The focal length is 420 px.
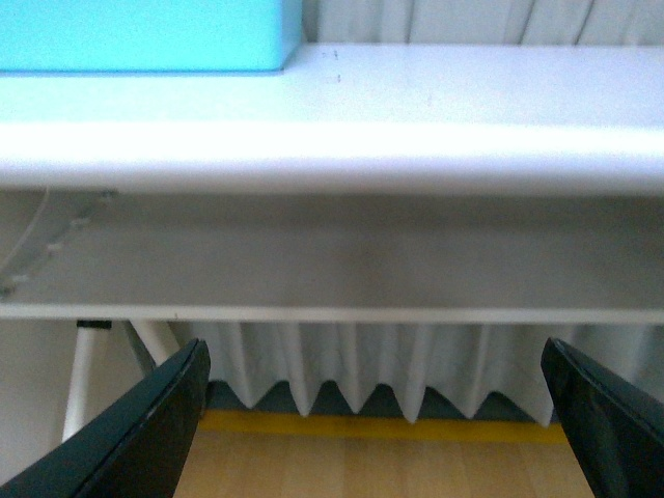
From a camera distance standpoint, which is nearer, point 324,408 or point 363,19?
point 363,19

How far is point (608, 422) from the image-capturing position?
78 millimetres

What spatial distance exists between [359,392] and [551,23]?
687 millimetres

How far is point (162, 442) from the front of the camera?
0.078 metres

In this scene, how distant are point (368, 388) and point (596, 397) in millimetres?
802

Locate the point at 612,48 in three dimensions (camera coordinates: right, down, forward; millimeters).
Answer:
(350, -257, 510)

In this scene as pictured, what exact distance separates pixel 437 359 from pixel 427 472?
211 millimetres

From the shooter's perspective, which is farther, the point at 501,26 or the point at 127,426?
the point at 501,26

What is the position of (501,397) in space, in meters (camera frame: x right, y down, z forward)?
(0.360, 0.303, 0.873)

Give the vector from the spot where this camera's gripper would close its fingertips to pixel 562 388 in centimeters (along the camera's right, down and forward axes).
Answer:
(4.2, 0.8, -1.0)

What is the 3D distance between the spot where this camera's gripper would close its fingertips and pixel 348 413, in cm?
82.1

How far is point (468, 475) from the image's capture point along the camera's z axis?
776 millimetres

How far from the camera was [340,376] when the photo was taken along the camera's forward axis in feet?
2.762

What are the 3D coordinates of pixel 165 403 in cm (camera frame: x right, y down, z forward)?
(-3.1, 2.8, 7.8)

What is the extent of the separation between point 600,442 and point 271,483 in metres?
0.812

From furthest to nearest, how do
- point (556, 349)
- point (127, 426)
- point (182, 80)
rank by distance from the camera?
1. point (182, 80)
2. point (556, 349)
3. point (127, 426)

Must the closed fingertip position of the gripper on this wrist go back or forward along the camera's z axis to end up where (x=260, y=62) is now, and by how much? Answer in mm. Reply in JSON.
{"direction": "forward", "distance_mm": 207}

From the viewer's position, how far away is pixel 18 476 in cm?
6.1

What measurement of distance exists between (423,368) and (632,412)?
757 mm

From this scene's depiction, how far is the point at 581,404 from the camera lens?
0.280 ft

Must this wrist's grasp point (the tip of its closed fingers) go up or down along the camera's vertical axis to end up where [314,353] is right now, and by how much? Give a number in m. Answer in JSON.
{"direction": "down", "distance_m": 0.172}

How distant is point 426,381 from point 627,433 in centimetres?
82.4

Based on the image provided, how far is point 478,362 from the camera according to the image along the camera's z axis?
0.794 meters

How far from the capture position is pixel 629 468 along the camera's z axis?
74 millimetres

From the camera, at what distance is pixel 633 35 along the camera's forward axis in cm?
51.3

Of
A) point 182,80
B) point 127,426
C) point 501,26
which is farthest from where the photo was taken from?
point 501,26

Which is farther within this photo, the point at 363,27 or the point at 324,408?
the point at 324,408
